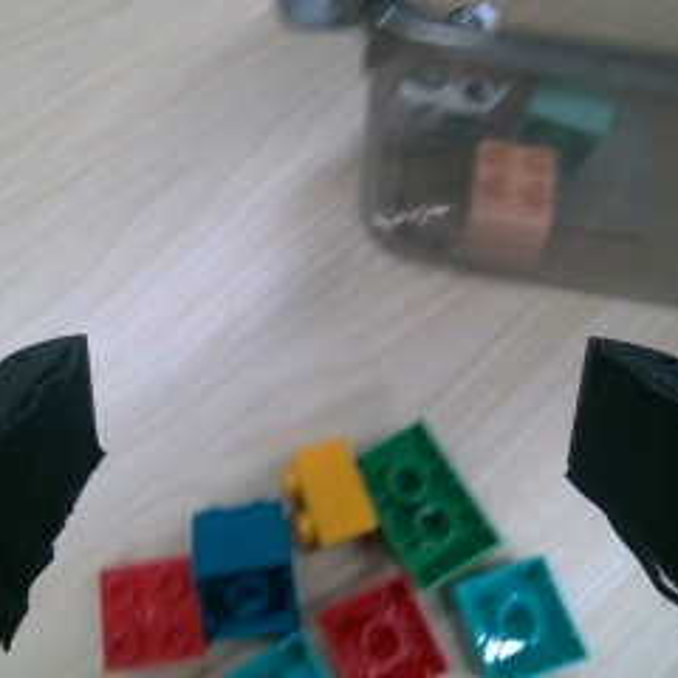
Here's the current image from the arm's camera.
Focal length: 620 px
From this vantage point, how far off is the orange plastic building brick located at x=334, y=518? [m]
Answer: The orange plastic building brick located at x=334, y=518 sits about 0.195 m away.
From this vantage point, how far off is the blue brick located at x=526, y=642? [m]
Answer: The blue brick located at x=526, y=642 sits about 0.191 m away.
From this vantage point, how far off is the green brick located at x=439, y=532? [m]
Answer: The green brick located at x=439, y=532 sits about 0.205 m away.
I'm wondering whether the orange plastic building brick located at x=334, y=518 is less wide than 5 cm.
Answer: Yes
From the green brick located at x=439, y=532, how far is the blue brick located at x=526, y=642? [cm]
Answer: I'd say 4.1 cm.
